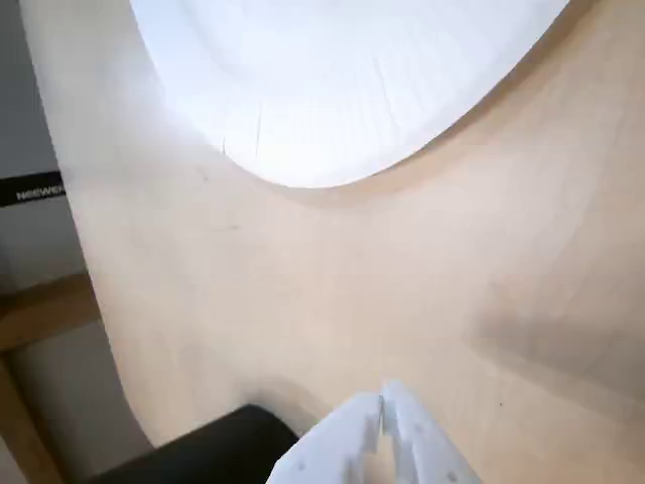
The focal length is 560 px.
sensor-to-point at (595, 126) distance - 0.116 m
